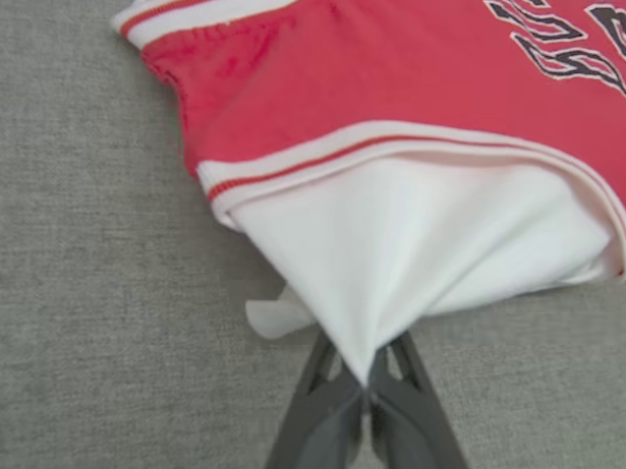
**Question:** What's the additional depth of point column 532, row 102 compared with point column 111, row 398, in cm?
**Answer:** About 7.3 centimetres.

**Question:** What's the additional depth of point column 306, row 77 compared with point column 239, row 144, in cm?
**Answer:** About 2.3 centimetres.

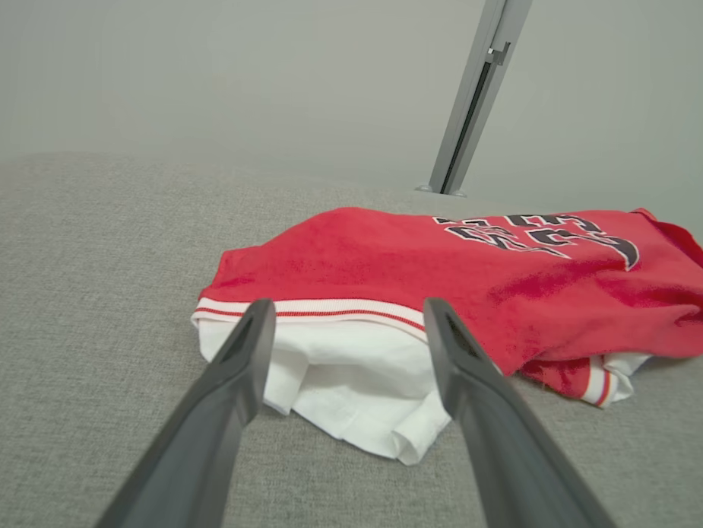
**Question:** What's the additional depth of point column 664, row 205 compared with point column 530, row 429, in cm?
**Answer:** About 70.8 centimetres.

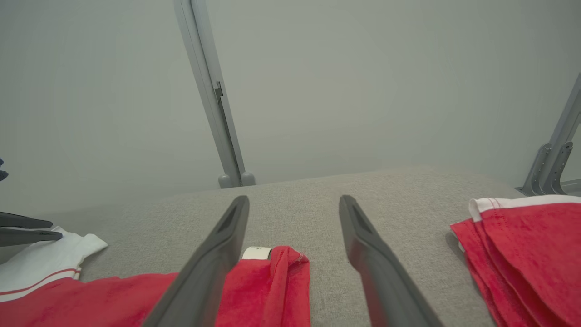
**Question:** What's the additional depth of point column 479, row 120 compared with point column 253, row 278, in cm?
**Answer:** About 45.0 centimetres.

